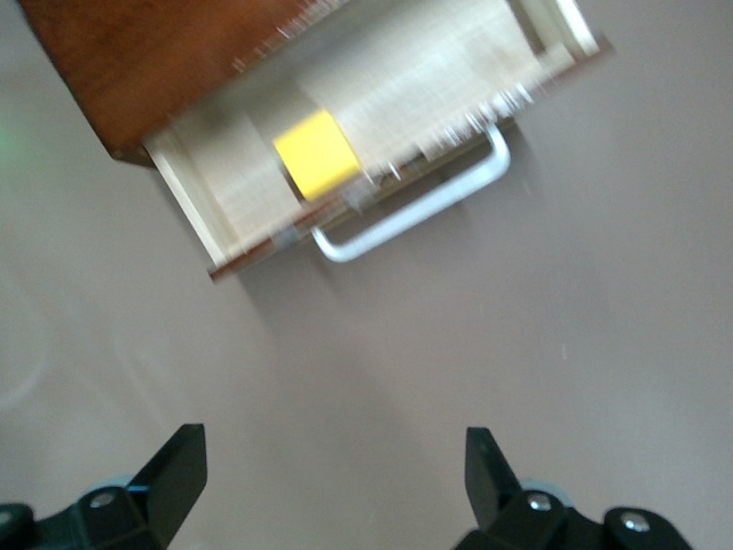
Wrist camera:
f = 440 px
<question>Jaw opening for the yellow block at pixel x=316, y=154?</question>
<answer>about 4.9 cm</answer>
